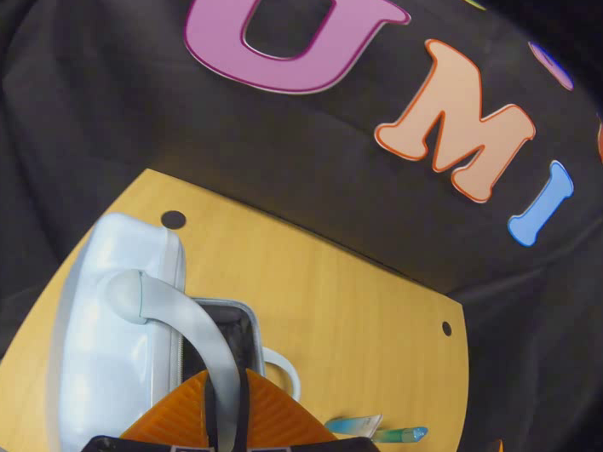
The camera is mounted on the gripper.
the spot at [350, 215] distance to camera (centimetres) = 52
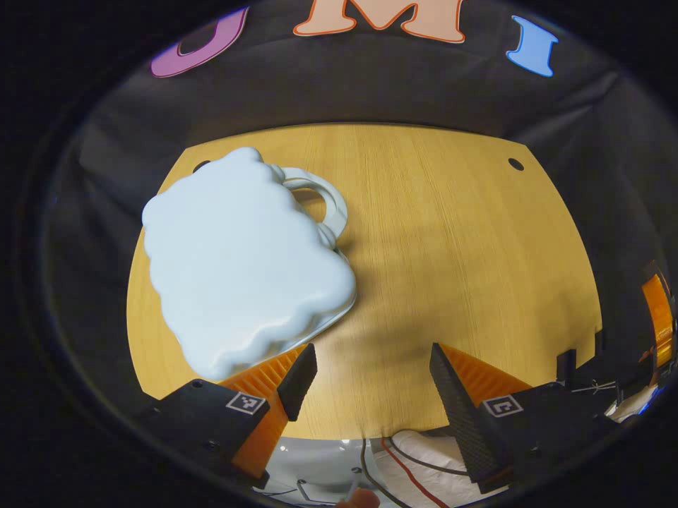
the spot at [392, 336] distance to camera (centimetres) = 30
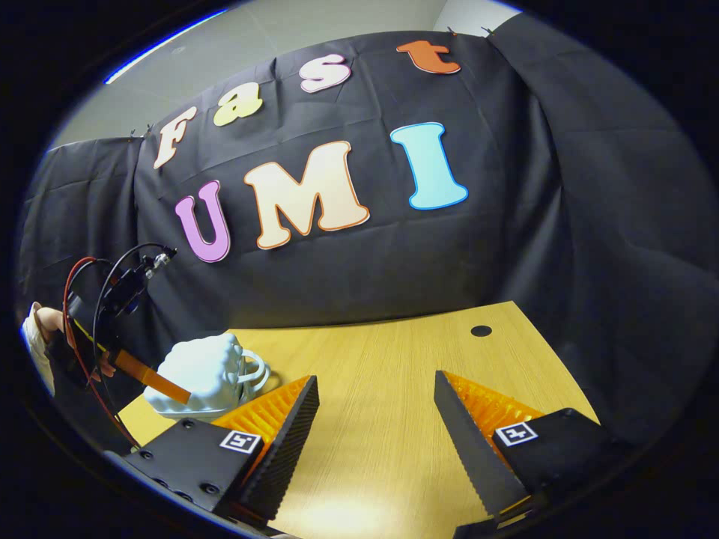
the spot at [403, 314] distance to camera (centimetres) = 70
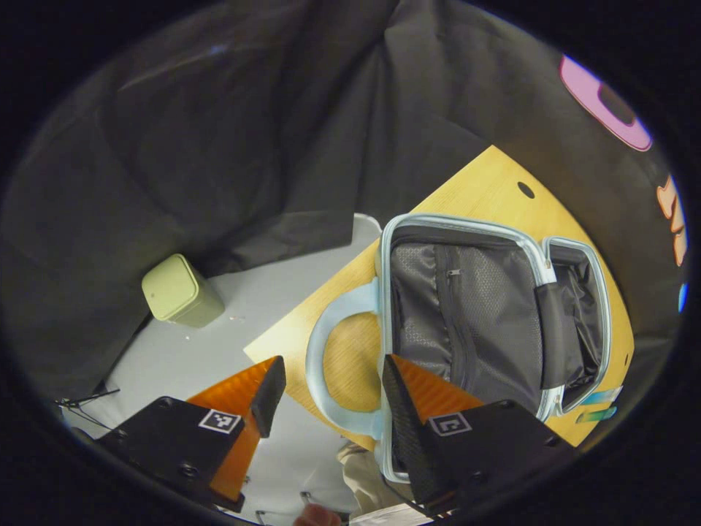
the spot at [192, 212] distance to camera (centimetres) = 54
